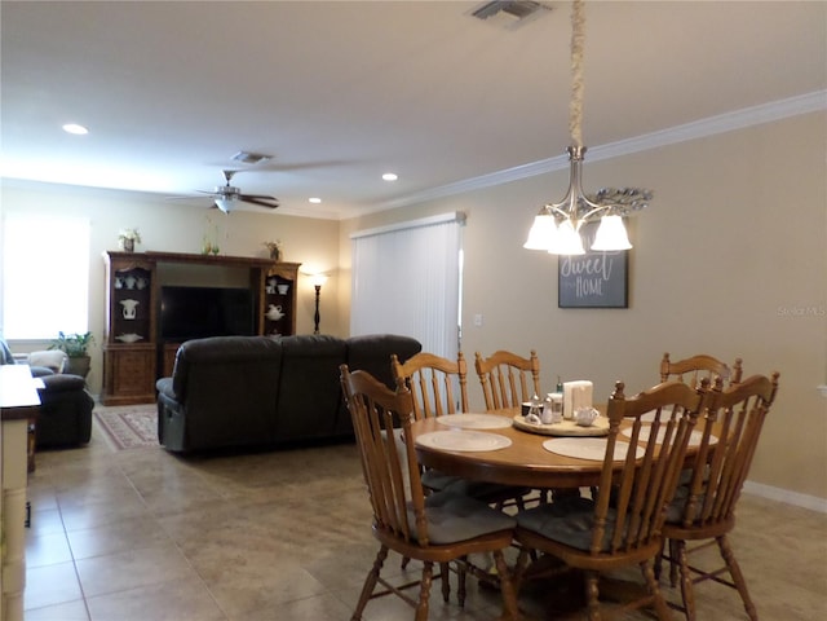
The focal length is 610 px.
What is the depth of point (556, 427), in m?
2.46
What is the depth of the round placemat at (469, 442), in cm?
228.7
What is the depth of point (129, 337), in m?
7.12
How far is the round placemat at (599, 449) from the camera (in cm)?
220.1
